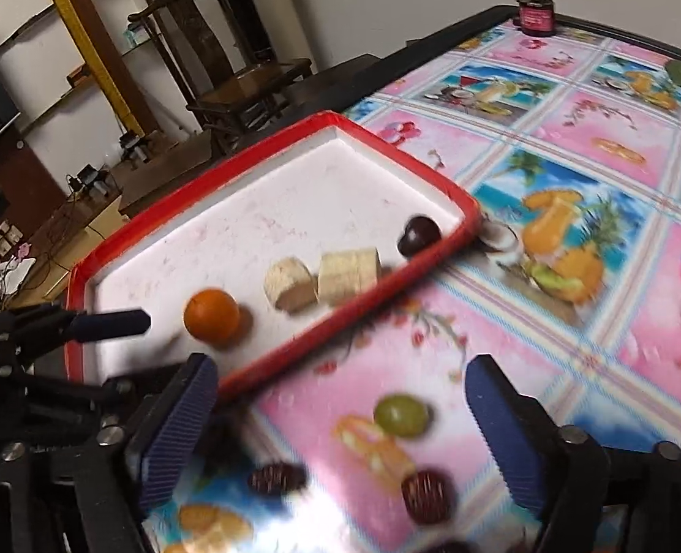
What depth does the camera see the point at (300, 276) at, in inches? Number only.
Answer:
8.6
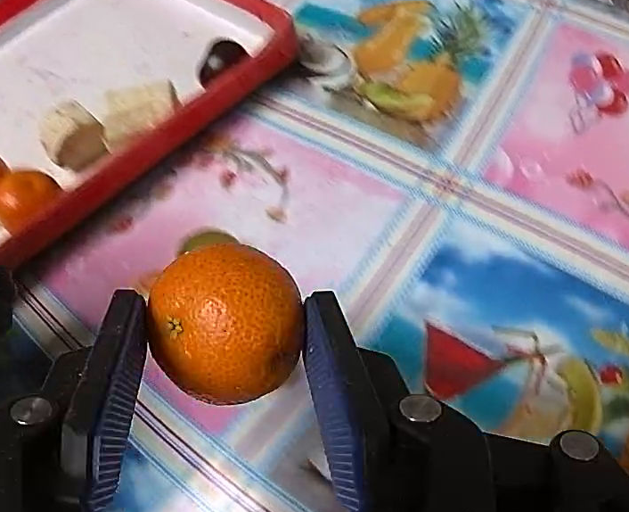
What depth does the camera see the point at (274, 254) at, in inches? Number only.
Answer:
9.0
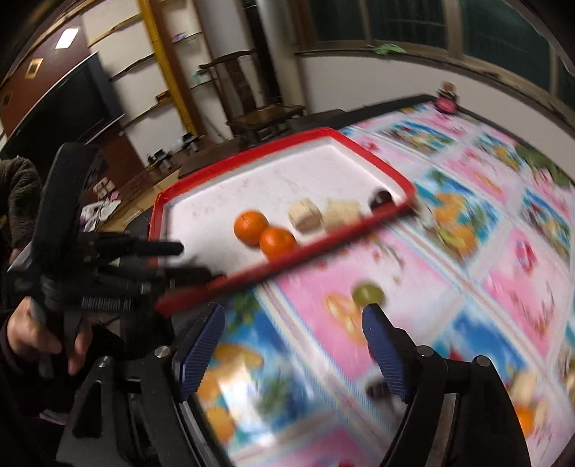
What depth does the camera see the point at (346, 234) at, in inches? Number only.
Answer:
8.0
